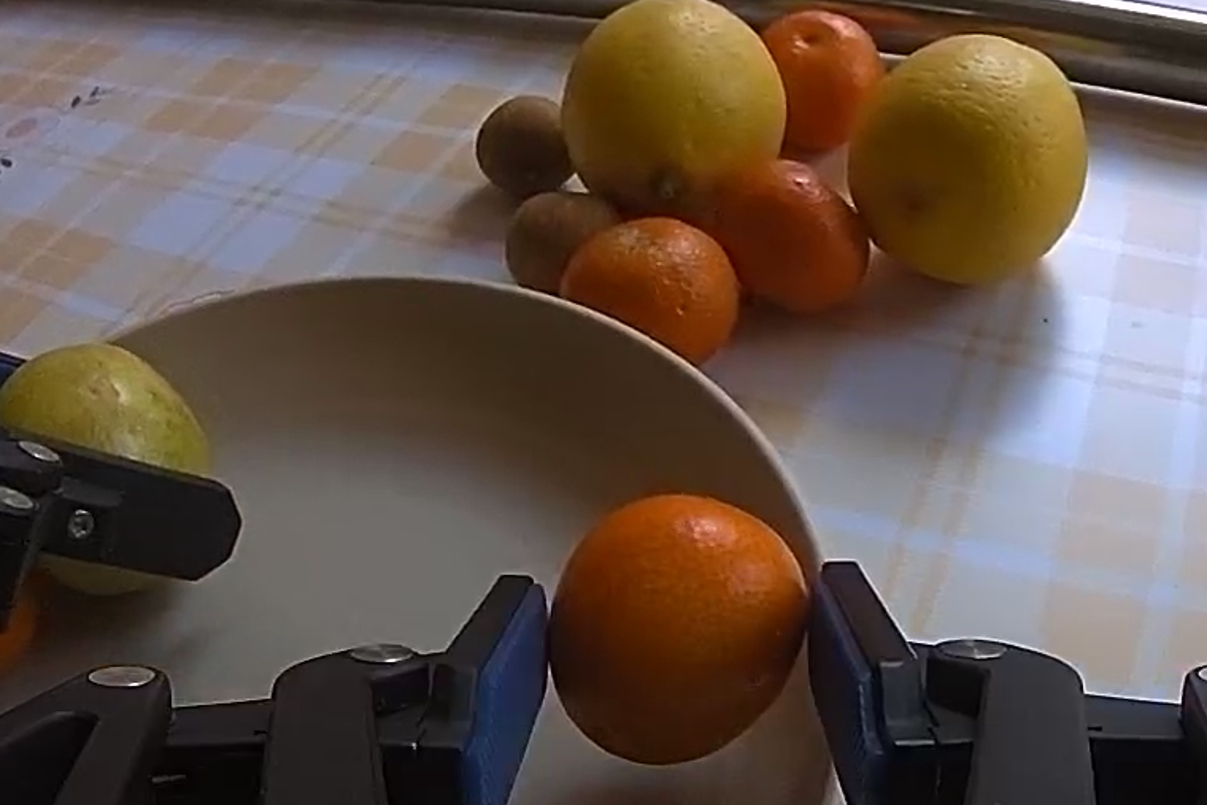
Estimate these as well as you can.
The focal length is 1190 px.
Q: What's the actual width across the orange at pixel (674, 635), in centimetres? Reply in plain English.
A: In reality, the orange at pixel (674, 635) is 2.9 cm wide.
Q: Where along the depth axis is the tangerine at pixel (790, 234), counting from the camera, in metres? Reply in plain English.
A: In camera coordinates, the tangerine at pixel (790, 234) has a depth of 0.257 m.
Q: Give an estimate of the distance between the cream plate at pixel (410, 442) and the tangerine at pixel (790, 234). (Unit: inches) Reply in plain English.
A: Between the cream plate at pixel (410, 442) and the tangerine at pixel (790, 234), the distance is 3.6 in.
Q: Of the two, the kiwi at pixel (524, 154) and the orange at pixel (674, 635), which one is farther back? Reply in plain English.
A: Of the kiwi at pixel (524, 154) and the orange at pixel (674, 635), the one farther from the camera is the kiwi.
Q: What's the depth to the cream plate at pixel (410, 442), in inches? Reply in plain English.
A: The estimated depth of the cream plate at pixel (410, 442) from the camera is 9.5 in.
